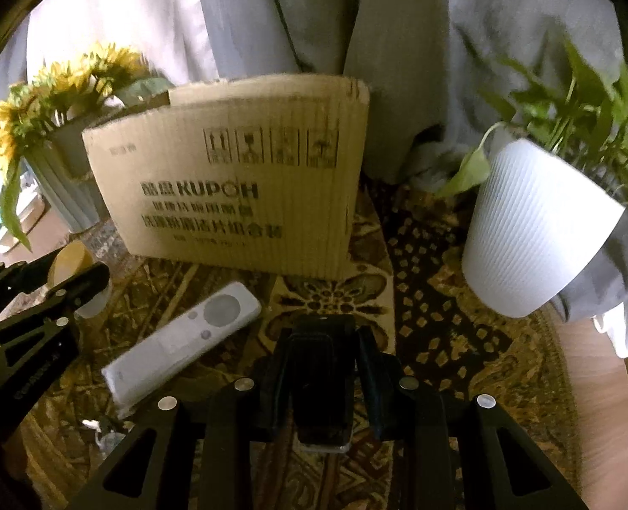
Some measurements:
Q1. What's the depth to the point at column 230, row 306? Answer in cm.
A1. 18.9 centimeters

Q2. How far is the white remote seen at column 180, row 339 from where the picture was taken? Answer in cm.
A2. 16.5 centimeters

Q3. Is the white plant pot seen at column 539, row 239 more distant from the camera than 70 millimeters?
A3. yes

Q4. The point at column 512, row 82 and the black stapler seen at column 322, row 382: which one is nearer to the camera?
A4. the black stapler seen at column 322, row 382

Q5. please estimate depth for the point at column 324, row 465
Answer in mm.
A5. 117 millimeters

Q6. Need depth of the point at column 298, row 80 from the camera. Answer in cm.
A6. 22.8 centimeters

